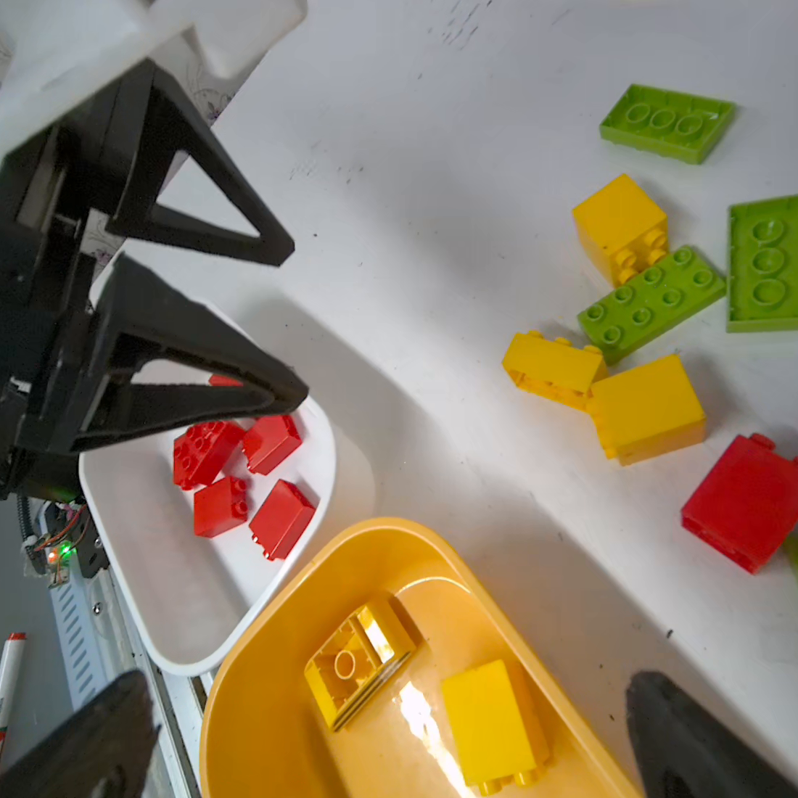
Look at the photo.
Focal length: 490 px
### If the red lego near (x=746, y=506) were pushed a little toward the right edge of the frame, would it get farther from the centre?
Yes.

### Taking leftward in the camera view as positive, is the sideways position of the red lego near (x=746, y=506) minus that of the gripper negative or positive?
Negative.

